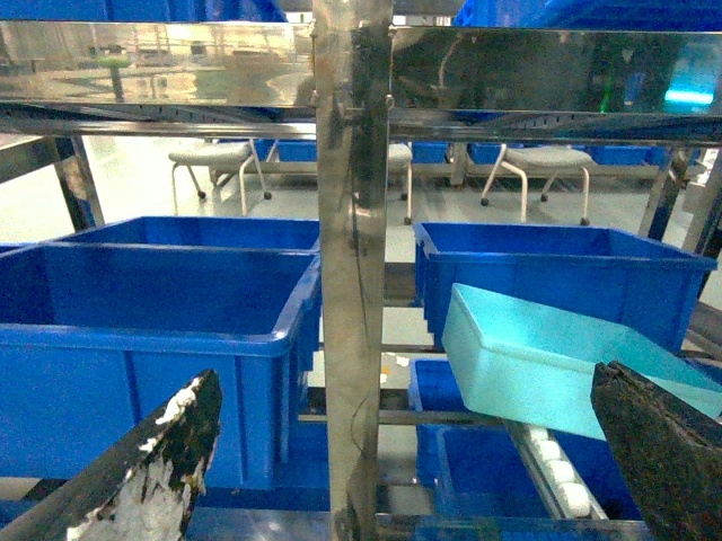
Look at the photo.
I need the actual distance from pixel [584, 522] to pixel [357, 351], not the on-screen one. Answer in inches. approx 12.0 in
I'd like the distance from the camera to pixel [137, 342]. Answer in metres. The depth is 0.395 m.
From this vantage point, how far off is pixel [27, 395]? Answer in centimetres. Looks like 42.7 cm.
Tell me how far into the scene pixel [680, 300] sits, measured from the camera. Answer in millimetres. Roughly 777 mm.
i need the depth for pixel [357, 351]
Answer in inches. The camera is 11.5 in from pixel [357, 351].
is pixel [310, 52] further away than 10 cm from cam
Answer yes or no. Yes
